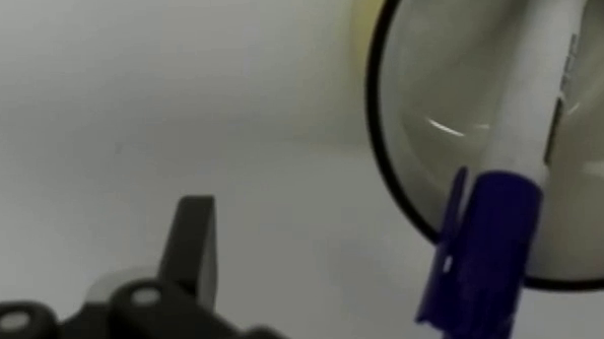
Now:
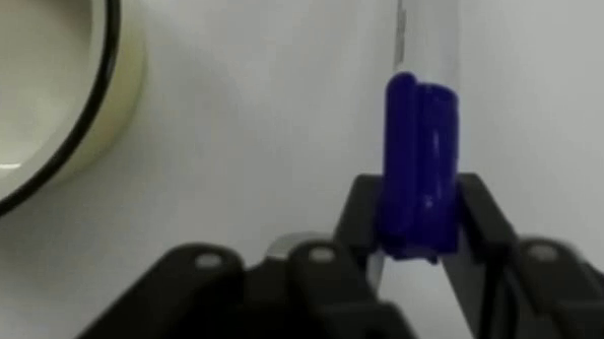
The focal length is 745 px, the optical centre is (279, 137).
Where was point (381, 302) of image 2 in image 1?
on the gripper
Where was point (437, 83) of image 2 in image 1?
moved
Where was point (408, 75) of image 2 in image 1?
moved
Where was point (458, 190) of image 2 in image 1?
on the gripper
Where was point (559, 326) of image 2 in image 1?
on the gripper
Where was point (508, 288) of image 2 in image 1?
on the gripper
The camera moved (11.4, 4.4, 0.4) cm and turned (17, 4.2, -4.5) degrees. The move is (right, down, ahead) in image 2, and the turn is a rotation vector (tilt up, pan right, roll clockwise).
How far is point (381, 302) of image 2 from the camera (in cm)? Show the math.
Match in image 1: it moves with the camera, so can't triangulate
Depth ≈ 10.6 cm
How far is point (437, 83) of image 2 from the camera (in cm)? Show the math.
Match in image 1: it moved, so can't triangulate
Depth ≈ 16.5 cm
